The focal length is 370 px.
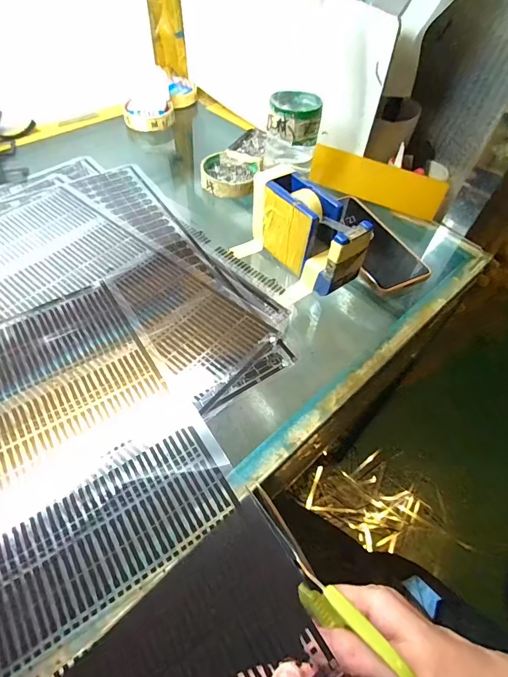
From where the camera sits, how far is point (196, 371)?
1.109 ft

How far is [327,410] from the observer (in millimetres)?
331

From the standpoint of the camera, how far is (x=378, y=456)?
1106mm

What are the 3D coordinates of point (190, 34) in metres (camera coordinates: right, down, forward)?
(-0.113, -0.537, 0.651)

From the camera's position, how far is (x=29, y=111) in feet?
2.099

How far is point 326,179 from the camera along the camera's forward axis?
0.539 metres

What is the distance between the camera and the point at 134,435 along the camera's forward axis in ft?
0.983

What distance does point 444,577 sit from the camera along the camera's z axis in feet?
3.080

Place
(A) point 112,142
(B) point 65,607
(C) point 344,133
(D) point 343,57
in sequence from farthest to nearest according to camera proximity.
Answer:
(A) point 112,142, (C) point 344,133, (D) point 343,57, (B) point 65,607

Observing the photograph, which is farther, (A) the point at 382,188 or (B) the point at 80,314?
(A) the point at 382,188

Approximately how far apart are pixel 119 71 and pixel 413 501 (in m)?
1.241

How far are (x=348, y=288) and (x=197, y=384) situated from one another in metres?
0.400

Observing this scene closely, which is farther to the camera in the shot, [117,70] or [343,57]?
[117,70]

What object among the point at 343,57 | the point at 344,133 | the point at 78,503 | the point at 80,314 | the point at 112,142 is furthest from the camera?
the point at 112,142

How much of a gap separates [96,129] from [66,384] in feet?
1.782

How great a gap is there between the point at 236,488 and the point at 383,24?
495mm

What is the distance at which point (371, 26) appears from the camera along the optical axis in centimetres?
41.1

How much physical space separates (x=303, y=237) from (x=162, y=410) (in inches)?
8.65

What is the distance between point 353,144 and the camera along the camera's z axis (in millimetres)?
511

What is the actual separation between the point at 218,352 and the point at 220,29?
579mm

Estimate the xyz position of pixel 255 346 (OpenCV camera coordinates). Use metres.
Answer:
(0.002, 0.008, 0.358)

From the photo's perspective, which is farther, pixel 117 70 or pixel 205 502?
pixel 117 70

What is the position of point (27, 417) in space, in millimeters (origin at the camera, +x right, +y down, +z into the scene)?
(-187, 65, 305)
